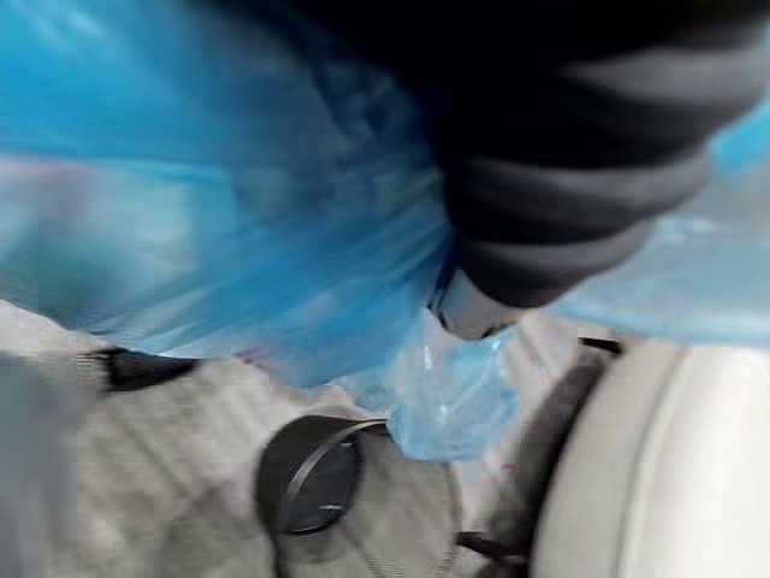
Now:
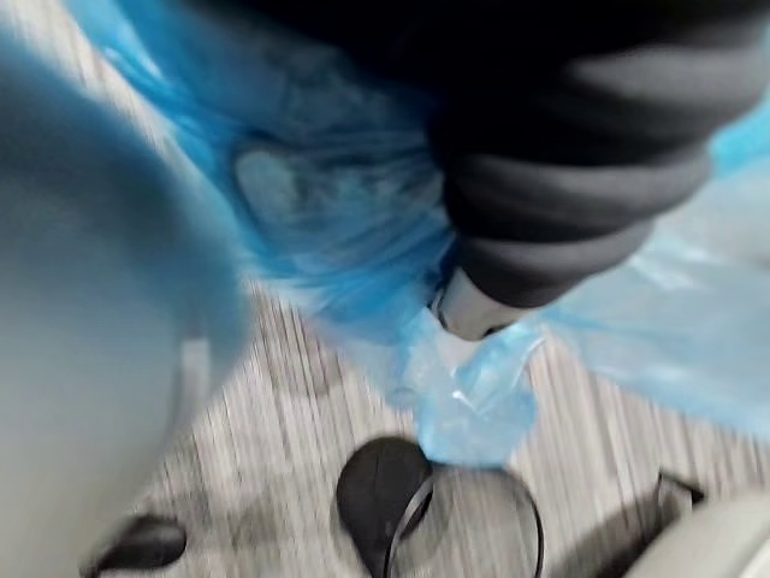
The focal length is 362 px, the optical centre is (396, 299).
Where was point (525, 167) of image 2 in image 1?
on the gripper
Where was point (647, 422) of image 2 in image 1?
hidden
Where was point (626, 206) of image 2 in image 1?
on the gripper
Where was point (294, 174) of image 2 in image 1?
moved
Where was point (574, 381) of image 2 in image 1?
hidden
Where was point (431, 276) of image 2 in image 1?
moved
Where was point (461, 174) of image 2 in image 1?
on the gripper
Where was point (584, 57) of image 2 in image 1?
on the gripper
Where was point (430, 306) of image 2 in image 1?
moved
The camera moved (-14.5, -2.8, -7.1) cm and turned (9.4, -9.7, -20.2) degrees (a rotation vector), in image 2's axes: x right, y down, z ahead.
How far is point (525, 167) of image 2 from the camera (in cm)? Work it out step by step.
Match in image 1: it moves with the camera, so can't triangulate
Depth ≈ 4.9 cm
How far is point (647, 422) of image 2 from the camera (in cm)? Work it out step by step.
Match in image 1: hidden, so can't triangulate
Depth ≈ 99.8 cm
